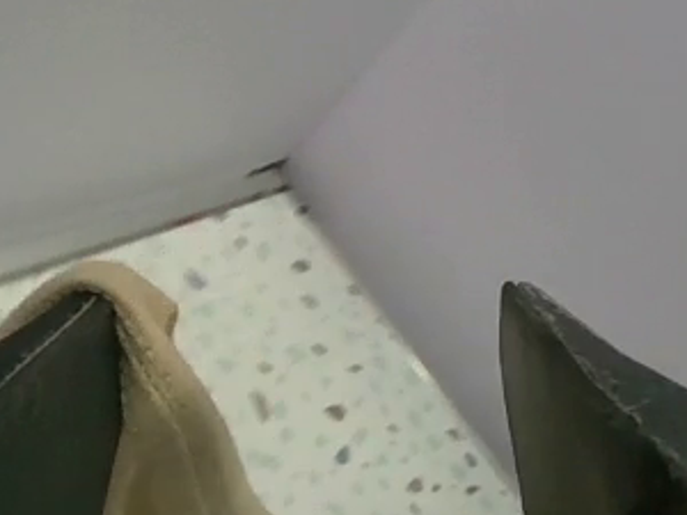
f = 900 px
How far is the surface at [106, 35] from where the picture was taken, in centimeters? ~52cm.
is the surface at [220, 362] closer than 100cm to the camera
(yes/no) Yes.
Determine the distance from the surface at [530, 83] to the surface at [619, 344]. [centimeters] ~24cm.
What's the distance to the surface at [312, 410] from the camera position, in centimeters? ~74cm.
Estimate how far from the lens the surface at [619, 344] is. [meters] ~0.80m.
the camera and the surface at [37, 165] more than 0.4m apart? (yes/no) Yes.
